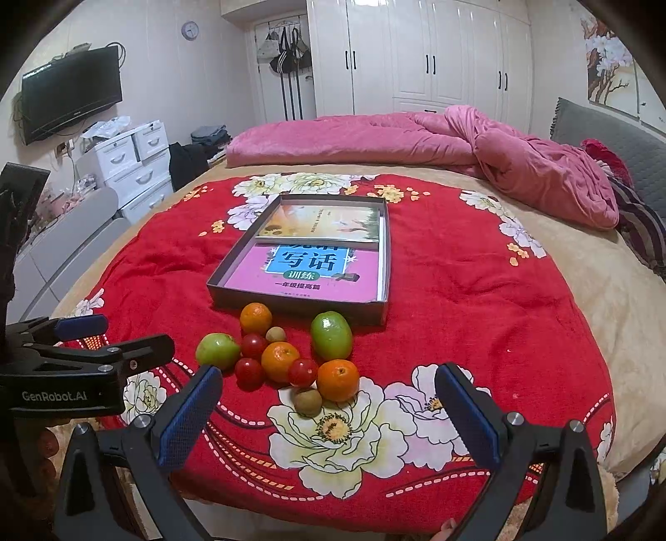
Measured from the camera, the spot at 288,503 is 16.6 centimetres away.
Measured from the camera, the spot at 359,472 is 17.7 centimetres away.
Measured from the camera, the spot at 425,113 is 102.0 centimetres away.
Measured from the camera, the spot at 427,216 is 46.0 centimetres away.
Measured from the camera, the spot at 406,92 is 193.5 centimetres away.
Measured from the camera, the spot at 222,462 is 18.9 centimetres away.
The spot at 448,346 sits 25.0 centimetres from the camera.
